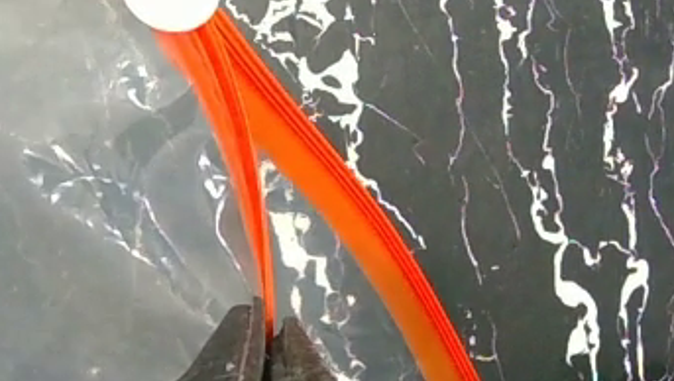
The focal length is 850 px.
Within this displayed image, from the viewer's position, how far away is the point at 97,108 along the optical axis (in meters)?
0.31

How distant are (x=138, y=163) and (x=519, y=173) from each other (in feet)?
0.61

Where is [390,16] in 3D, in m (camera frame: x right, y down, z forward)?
(0.022, -0.073, 0.365)

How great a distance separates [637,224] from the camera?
455 millimetres

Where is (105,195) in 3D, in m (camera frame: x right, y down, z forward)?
(-0.087, 0.002, 0.312)

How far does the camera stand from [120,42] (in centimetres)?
30.9

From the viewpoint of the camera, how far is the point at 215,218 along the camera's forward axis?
1.101ft

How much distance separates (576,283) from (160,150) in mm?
231

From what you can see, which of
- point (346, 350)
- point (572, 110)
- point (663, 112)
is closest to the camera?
point (346, 350)

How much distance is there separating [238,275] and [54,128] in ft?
0.31

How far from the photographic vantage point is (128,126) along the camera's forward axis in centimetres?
31.4

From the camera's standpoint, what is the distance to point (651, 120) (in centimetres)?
45.1

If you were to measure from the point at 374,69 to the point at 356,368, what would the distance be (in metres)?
0.13

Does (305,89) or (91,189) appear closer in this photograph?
(91,189)

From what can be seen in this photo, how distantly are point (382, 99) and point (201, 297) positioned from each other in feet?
0.38

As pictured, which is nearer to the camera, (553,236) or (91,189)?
(91,189)

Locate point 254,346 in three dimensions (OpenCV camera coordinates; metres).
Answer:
(-0.012, 0.023, 0.122)

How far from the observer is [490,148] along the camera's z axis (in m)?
0.40

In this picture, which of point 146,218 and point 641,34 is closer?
point 146,218

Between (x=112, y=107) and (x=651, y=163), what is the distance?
28.6 centimetres

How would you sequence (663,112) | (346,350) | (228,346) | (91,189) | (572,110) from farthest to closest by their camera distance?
(663,112)
(572,110)
(346,350)
(91,189)
(228,346)

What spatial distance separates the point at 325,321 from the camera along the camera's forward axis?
14.47 inches

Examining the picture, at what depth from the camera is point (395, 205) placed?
1.242ft
